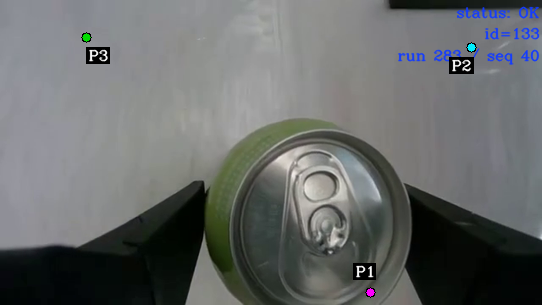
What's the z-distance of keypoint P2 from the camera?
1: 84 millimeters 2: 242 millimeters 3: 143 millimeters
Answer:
2: 242 millimeters
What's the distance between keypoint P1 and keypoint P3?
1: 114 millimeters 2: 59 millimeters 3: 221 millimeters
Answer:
3: 221 millimeters
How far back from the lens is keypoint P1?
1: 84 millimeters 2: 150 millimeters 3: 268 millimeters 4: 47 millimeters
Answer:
1: 84 millimeters
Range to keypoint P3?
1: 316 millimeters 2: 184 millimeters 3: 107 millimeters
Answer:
2: 184 millimeters
